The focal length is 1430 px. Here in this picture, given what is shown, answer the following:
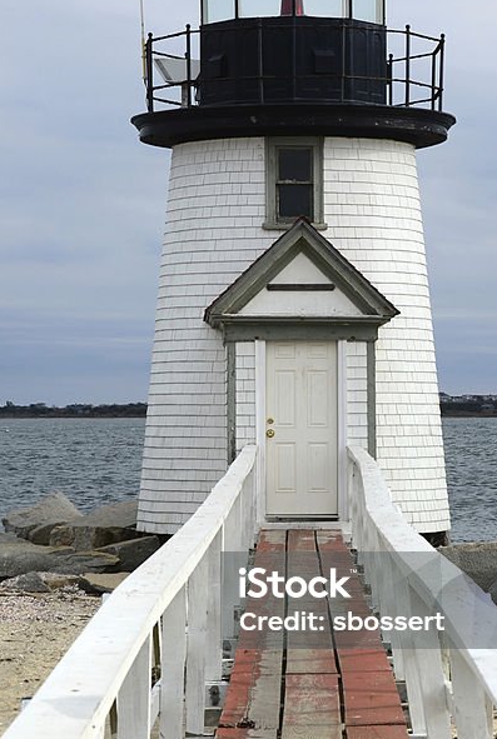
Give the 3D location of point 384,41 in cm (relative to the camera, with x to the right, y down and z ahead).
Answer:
(164, -395, 1728)

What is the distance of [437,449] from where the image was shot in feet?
57.3

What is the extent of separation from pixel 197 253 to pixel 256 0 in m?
3.06

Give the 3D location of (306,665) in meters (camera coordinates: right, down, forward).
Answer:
(0.30, 1.56, 7.53)

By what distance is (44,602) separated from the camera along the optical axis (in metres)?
17.9

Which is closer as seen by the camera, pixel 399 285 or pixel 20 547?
pixel 399 285

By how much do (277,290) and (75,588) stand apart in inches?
224

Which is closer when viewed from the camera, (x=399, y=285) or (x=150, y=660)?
(x=150, y=660)

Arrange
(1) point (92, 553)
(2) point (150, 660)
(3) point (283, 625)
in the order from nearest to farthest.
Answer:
(2) point (150, 660), (3) point (283, 625), (1) point (92, 553)

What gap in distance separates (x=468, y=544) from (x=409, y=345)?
3.87 meters

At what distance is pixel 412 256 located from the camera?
17.6 m

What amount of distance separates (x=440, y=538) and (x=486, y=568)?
1558mm

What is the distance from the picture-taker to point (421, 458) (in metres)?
17.2

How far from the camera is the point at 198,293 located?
17174mm

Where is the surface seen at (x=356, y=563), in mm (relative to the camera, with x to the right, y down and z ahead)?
(938, 1690, 12454)

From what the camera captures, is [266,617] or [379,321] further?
[379,321]

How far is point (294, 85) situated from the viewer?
16.7 meters

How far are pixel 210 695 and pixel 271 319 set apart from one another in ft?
29.7

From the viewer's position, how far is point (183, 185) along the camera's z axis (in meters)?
17.6

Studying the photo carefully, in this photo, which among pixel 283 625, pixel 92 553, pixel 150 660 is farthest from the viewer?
pixel 92 553

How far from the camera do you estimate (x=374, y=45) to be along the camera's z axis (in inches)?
675

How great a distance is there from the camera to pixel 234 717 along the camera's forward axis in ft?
20.8

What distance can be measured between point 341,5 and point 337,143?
161cm
